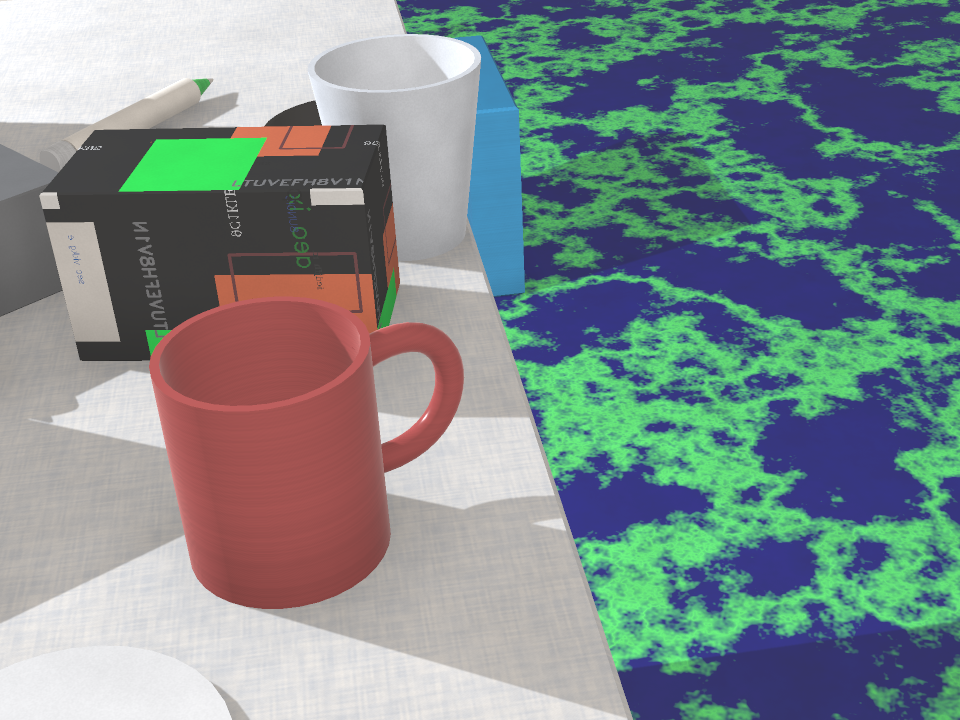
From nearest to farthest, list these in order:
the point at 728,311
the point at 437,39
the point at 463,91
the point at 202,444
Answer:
the point at 202,444 → the point at 463,91 → the point at 437,39 → the point at 728,311

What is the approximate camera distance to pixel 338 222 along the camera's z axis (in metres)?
0.503

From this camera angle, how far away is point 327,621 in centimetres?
40.5

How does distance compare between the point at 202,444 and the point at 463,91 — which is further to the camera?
the point at 463,91

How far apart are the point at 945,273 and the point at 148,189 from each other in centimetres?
177.8

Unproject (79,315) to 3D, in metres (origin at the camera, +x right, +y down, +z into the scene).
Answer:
(-0.164, -0.018, 0.534)

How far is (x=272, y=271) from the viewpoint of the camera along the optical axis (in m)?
0.516

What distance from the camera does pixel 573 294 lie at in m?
2.057

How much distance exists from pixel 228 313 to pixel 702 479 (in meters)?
1.275

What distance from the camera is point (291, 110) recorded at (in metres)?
0.713

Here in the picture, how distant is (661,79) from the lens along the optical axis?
9.383 feet

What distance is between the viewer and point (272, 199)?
19.67 inches

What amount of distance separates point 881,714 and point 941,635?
0.140m

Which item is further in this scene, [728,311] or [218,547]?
[728,311]

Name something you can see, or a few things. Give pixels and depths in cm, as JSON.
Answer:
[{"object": "box", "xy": [219, 227], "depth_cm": 50.8}, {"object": "mug", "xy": [295, 460], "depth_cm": 38.3}]

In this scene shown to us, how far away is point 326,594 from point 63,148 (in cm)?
39.5

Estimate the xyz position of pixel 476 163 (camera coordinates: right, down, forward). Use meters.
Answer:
(-0.005, -0.292, 1.935)

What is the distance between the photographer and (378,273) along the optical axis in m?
0.530
